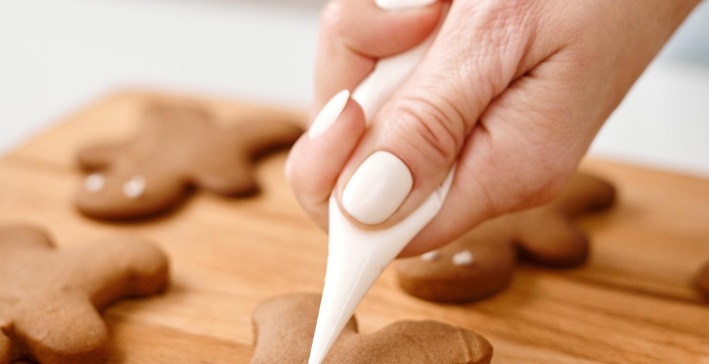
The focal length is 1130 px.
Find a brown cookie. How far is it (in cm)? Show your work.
Location: (174, 162)
Endpoints: (78, 191), (299, 127)
Apparent size = sqrt((299 - 78)^2 + (191 - 127)^2) = 230 px
Actual size: about 6.8 cm
Distance from the camera = focal length * actual size / apparent size = 1130 * 6.8 / 230 = 33.4 cm
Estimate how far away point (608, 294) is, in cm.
28.2
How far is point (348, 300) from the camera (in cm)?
23.3
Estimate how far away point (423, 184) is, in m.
0.240
